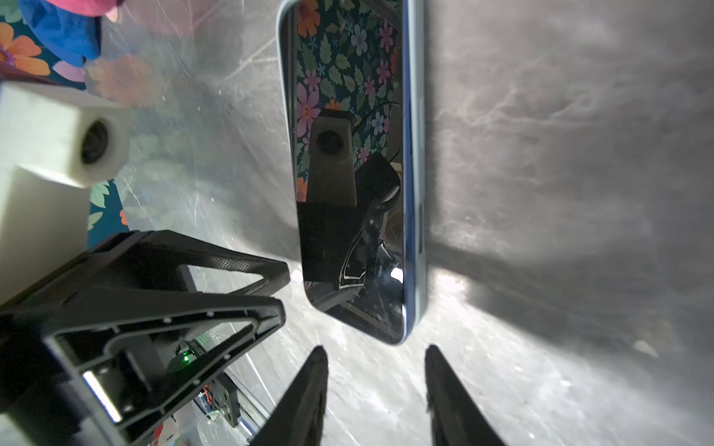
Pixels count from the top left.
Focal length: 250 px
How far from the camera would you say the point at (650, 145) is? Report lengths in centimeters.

6.8 centimeters

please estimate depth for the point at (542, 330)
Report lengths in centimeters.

9.6 centimeters

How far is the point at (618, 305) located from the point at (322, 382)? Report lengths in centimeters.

10.0 centimeters

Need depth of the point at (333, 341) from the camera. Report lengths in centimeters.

17.7 centimeters

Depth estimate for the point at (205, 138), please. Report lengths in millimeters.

211 millimeters

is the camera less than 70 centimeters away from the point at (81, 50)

Yes

